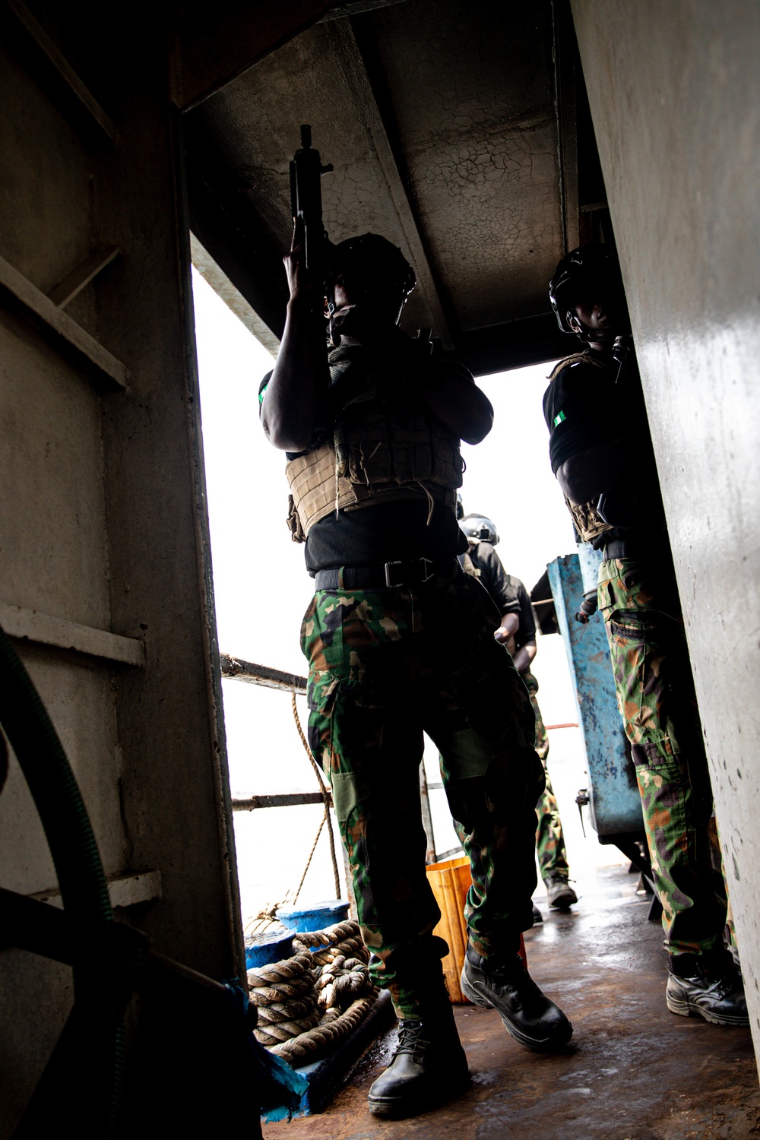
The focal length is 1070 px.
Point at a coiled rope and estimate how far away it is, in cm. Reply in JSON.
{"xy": [312, 993], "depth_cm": 254.6}
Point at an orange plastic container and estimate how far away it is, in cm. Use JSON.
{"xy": [454, 918], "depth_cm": 277.6}
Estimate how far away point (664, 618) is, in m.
2.520
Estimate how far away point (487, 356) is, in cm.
380.4
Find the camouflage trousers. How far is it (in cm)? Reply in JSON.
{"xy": [383, 755], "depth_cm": 226.0}
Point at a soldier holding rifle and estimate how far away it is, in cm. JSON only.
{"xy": [404, 652], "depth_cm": 230.2}
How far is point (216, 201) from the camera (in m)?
3.082
